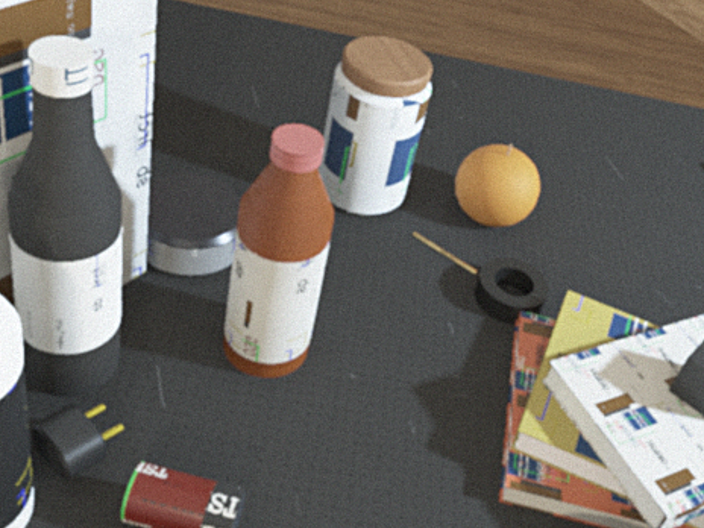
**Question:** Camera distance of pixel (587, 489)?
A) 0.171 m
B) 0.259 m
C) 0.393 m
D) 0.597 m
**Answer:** D) 0.597 m

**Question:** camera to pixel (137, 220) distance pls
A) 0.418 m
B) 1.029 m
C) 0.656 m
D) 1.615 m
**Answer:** C) 0.656 m

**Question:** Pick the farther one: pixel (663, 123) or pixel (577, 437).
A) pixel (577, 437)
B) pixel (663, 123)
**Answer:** B) pixel (663, 123)

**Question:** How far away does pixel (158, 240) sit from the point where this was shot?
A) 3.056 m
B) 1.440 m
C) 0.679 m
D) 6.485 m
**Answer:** C) 0.679 m

